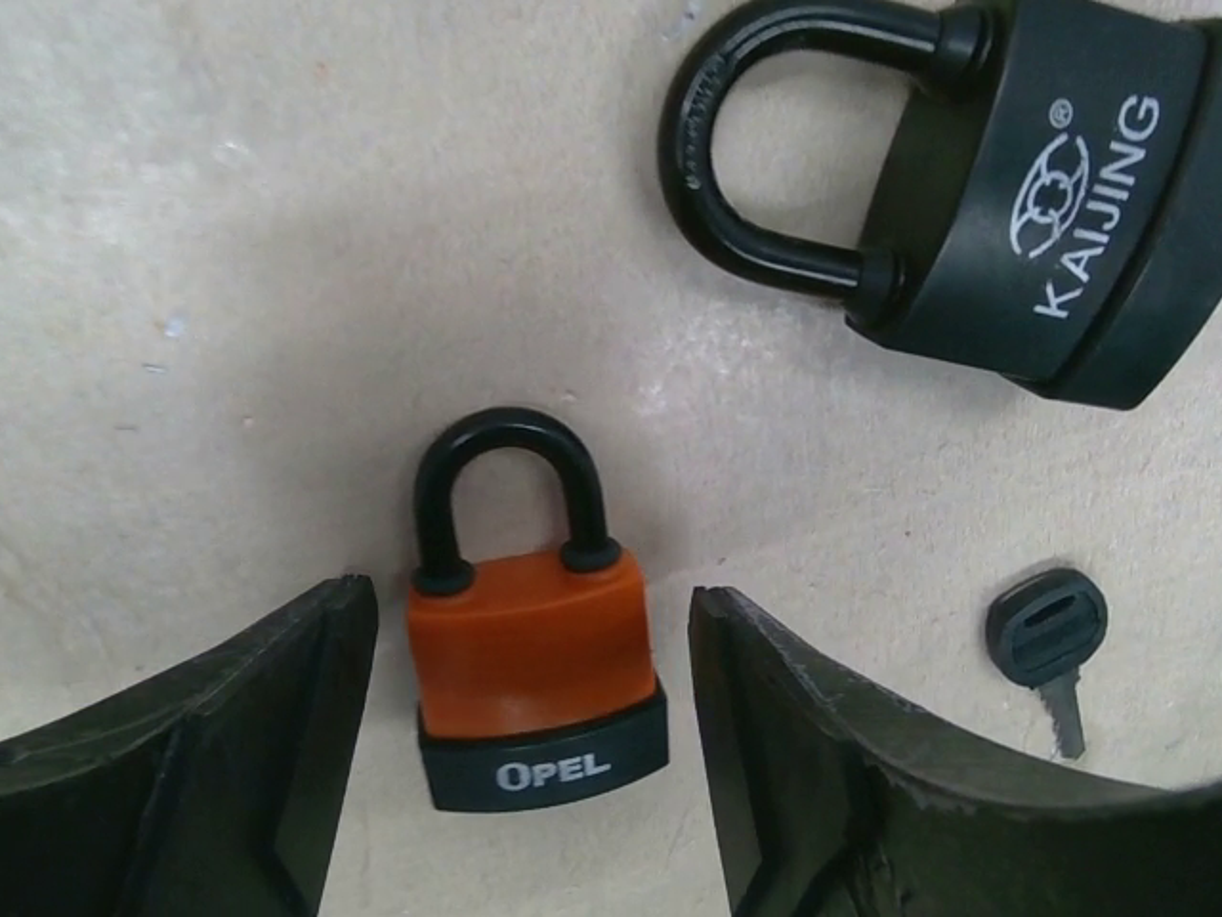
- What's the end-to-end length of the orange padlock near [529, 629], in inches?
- The maximum extent of the orange padlock near [529, 629] is roughly 2.8 inches.
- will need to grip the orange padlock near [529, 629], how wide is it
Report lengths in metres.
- In reality, the orange padlock near [529, 629] is 0.041 metres wide.
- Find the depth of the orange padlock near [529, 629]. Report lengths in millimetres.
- In this image, the depth of the orange padlock near [529, 629] is roughly 138 millimetres.
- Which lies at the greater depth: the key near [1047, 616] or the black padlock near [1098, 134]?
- Comparing how far the key near [1047, 616] and the black padlock near [1098, 134] are from the camera, the farther is the key.
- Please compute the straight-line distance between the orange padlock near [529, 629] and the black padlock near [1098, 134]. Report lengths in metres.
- The estimated distance from the black padlock near [1098, 134] to the orange padlock near [529, 629] is 0.112 metres.
